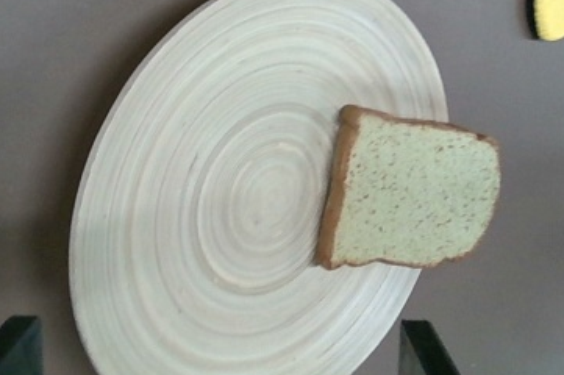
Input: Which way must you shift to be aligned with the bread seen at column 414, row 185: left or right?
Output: right
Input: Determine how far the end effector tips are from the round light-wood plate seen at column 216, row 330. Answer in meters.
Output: 0.238
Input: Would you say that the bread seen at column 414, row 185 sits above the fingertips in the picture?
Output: yes
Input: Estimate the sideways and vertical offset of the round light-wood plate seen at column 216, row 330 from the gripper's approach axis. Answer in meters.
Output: 0.019 left / 0.103 down
